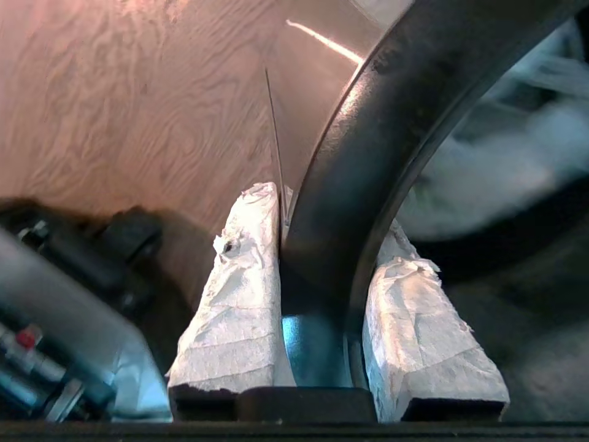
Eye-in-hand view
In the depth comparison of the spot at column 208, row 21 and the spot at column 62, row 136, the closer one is the spot at column 208, row 21.
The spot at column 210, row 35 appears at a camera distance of 57 cm.
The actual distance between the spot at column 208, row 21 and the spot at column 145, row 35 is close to 10 cm.
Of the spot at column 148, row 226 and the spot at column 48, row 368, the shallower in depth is the spot at column 48, row 368.
